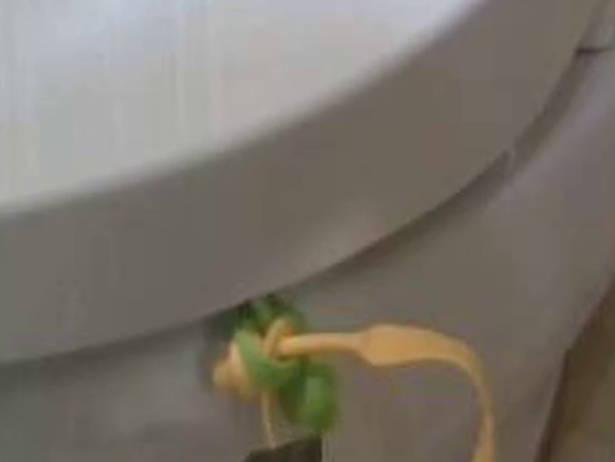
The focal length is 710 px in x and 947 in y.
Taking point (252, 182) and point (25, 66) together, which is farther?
point (25, 66)

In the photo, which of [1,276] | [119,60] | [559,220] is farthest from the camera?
[559,220]

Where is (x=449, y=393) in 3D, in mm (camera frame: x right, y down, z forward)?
(65, 55, 317)

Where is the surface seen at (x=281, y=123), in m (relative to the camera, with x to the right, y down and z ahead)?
(-0.007, -0.025, 0.229)

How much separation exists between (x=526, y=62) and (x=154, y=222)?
0.166 m

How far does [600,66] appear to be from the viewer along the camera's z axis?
1.314ft

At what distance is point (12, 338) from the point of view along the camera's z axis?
0.235 metres

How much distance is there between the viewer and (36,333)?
9.25 inches

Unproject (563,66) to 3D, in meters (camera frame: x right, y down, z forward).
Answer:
(0.126, -0.062, 0.335)

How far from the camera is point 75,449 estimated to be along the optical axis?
25.4 cm

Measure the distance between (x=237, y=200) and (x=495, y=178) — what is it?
126 mm

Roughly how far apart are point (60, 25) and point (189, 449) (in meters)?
0.122

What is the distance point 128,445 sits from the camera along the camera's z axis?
25.6 centimetres

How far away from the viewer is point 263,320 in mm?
250

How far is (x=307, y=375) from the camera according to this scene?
25.2 centimetres

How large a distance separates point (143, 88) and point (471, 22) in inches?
4.56

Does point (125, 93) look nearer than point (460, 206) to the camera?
Yes

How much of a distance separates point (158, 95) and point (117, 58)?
0.98 inches

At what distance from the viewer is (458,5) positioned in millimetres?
255

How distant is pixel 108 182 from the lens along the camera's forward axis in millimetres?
221

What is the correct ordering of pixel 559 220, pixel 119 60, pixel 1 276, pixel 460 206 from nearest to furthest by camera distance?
pixel 1 276 → pixel 119 60 → pixel 460 206 → pixel 559 220

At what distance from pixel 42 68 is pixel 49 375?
7.7cm
